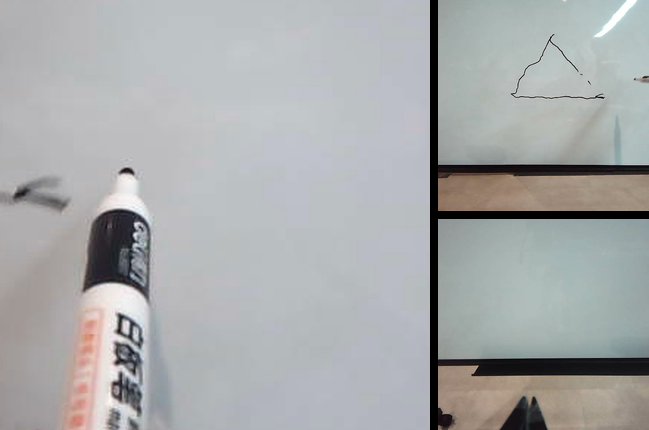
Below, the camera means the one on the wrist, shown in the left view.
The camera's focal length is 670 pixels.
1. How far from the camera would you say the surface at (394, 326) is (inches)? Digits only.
10.3
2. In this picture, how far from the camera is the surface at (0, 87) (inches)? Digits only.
9.8
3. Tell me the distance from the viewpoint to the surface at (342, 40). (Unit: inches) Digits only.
8.6
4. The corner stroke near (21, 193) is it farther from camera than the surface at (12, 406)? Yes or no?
no
